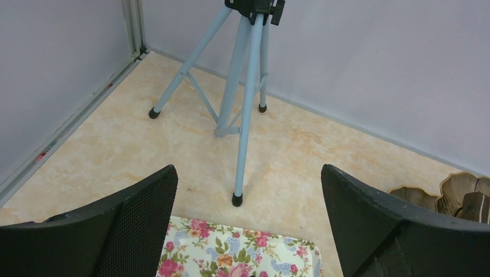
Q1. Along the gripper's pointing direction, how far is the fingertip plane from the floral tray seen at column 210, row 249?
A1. 3.9 cm

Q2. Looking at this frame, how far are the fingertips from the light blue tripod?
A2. 20.1 cm

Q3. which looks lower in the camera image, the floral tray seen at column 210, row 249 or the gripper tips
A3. the floral tray seen at column 210, row 249

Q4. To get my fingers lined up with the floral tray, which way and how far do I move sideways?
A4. left: 6.2 cm

